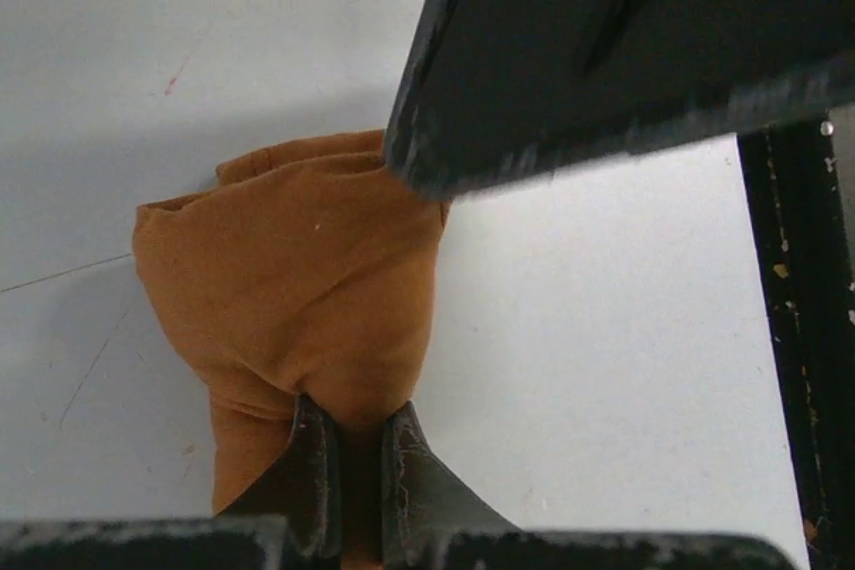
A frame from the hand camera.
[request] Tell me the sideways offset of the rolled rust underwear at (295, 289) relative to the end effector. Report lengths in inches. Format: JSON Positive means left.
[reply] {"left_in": 0.6}
